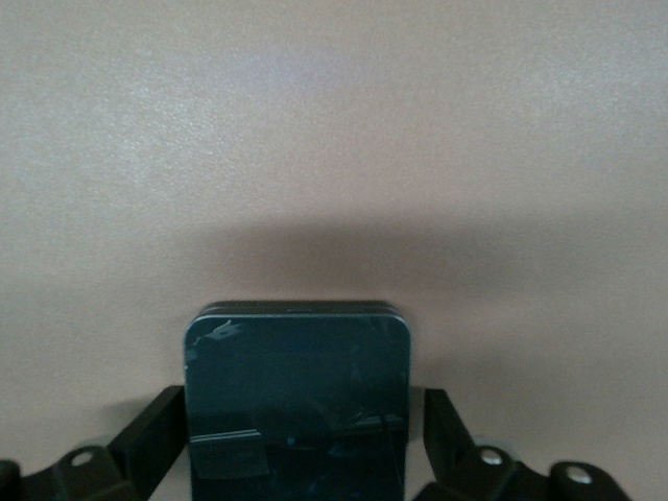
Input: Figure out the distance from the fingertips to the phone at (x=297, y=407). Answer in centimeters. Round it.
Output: The gap from the gripper tips to the phone at (x=297, y=407) is around 3 cm.
